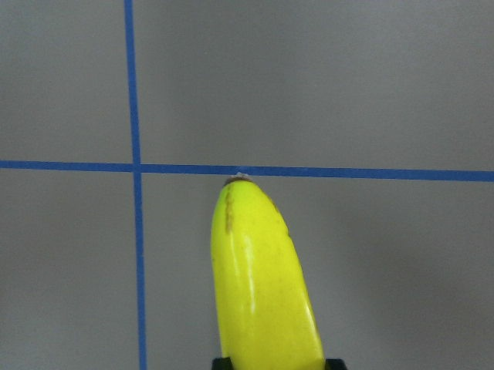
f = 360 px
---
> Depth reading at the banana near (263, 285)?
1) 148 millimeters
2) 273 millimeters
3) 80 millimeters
1
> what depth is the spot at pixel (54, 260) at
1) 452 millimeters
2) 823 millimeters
1
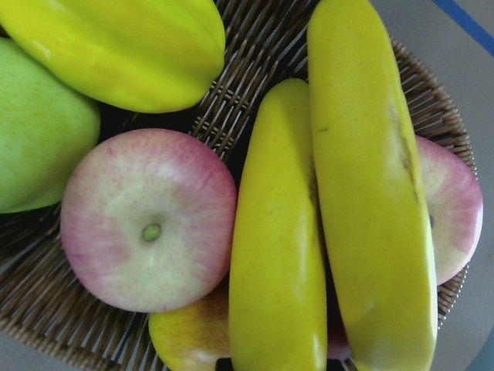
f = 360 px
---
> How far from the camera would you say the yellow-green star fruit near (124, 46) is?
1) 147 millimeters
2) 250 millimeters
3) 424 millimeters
1
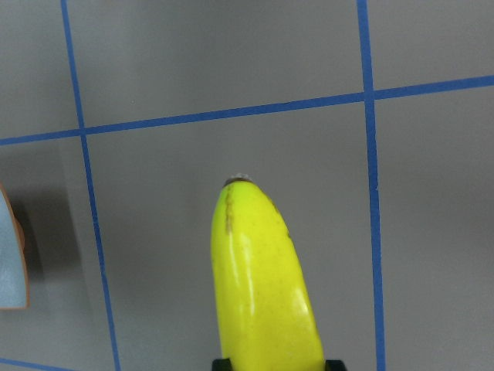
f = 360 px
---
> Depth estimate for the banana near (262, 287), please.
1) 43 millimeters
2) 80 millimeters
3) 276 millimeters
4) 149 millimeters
4
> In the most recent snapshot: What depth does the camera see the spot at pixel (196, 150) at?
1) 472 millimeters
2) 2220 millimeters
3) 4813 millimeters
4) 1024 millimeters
1
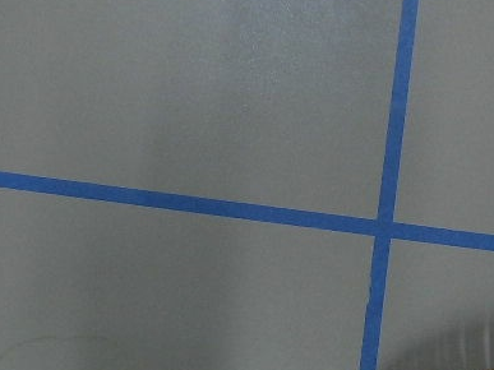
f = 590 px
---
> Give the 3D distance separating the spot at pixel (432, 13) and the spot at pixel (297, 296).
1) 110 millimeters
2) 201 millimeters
2
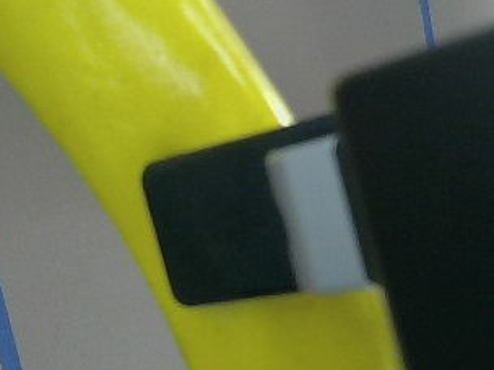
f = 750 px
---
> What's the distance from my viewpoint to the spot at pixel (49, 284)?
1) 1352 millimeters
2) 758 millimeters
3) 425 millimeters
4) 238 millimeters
3
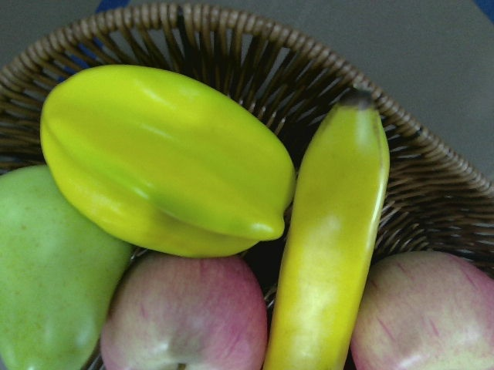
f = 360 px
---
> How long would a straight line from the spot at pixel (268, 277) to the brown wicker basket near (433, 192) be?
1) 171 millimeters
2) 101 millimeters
2
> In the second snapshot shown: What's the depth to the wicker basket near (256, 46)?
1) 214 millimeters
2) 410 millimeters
1
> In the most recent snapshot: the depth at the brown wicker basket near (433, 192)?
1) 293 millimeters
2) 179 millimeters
2
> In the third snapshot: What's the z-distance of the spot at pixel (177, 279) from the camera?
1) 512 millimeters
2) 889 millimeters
1
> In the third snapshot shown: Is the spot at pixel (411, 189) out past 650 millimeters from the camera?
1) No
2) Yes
1
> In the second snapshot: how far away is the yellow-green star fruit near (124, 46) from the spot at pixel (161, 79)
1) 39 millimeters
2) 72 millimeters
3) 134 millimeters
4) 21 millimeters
4
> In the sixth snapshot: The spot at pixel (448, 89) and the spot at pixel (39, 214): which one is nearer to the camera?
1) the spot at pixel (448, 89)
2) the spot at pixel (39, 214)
2
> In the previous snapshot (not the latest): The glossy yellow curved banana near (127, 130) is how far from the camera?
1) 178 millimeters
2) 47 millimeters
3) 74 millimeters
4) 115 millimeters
4
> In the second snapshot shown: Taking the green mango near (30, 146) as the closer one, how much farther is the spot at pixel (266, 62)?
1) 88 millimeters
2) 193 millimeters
1
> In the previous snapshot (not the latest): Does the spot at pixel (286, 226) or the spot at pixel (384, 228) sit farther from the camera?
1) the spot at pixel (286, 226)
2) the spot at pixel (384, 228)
1
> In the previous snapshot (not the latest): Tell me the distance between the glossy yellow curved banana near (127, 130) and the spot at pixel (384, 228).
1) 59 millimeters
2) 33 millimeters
1
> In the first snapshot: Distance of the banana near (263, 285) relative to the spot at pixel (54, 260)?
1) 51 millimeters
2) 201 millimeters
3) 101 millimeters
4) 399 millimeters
4
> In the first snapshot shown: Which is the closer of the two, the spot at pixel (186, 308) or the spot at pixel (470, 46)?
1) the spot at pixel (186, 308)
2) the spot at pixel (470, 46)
2
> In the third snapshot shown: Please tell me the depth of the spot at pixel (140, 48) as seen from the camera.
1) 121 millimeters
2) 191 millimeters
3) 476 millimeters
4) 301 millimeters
3
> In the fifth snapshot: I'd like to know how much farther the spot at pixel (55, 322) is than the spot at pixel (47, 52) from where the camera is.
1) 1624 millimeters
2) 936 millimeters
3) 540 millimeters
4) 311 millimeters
4
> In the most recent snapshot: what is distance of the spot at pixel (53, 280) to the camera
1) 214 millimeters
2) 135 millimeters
2
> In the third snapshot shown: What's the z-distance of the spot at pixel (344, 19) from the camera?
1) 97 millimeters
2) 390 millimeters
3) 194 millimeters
2
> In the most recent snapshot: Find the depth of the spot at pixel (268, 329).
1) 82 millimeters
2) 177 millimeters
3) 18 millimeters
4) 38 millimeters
2
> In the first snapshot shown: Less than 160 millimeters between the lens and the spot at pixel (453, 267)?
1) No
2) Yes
1
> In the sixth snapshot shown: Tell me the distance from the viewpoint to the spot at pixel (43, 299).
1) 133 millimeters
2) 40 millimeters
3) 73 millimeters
1
